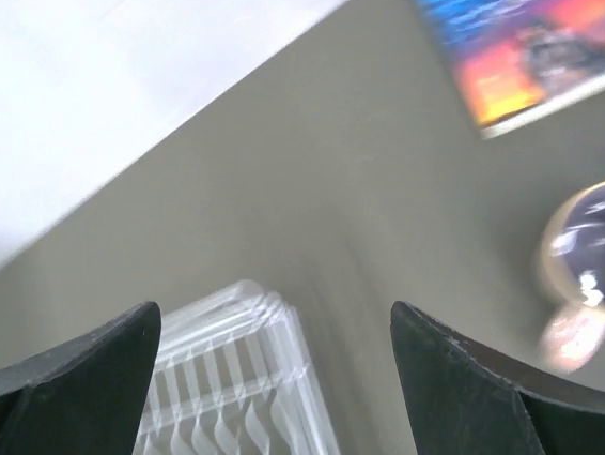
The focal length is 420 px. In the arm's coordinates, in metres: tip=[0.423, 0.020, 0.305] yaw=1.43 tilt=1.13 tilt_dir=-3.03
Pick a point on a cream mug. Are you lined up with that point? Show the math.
Cream mug: pixel (583, 252)
Going straight down, the gripper lands at: (414, 327)
Error right in the picture ≈ 0.144 m
Error up in the picture ≈ 0.062 m
Picture right, in the arm's axes = (cos(yaw), sin(yaw)) = (cos(1.43), sin(1.43)) = (0.140, 0.990)
Picture up, in the arm's axes = (-sin(yaw), cos(yaw)) = (-0.990, 0.140)
Move = error right × picture right + error up × picture up = 0.144 × (0.140, 0.990) + 0.062 × (-0.990, 0.140) = (-0.041, 0.151) m
New position = tip + move = (0.423, 0.020) + (-0.041, 0.151) = (0.382, 0.171) m
Distance to move = √((-0.041)² + 0.151²) = 0.156 m
Lined up (within 0.02 m)? 0.156 ≥ 0.02, so no
